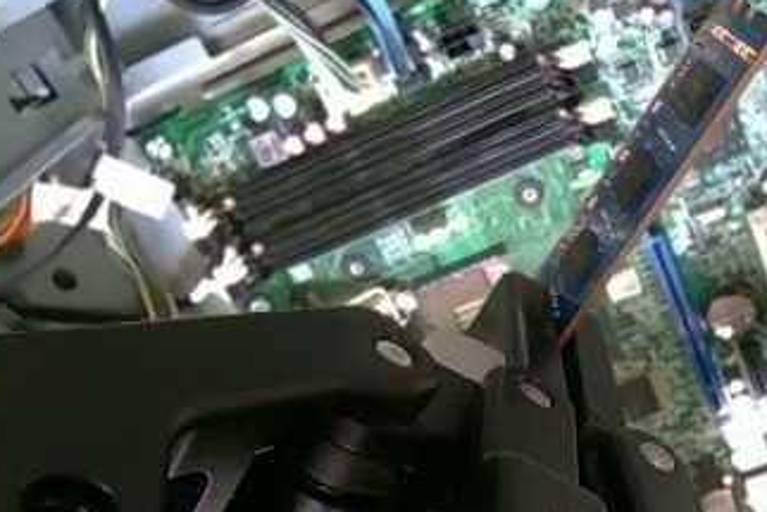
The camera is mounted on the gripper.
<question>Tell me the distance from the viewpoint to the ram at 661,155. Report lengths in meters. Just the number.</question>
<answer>0.144</answer>
